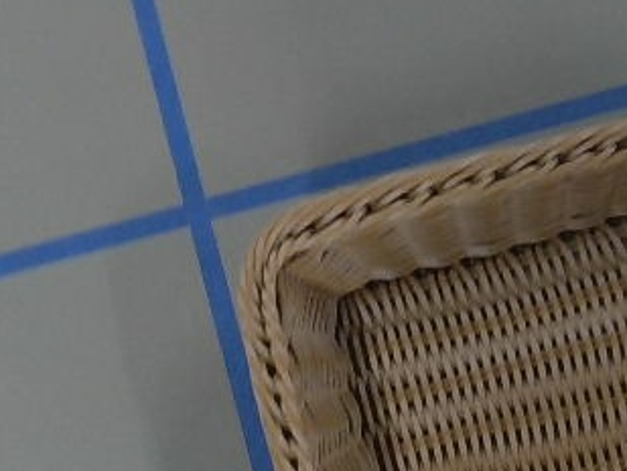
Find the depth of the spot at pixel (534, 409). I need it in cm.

The range from the camera to the spot at pixel (534, 409) is 40.2 cm.

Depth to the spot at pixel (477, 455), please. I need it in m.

The estimated depth of the spot at pixel (477, 455) from the camera is 0.400 m.

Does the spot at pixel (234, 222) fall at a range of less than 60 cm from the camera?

Yes

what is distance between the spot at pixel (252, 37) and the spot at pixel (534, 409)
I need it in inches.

Taking depth into account, the spot at pixel (252, 37) and the spot at pixel (534, 409) are 8.0 in apart.

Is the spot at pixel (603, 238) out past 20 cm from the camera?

Yes

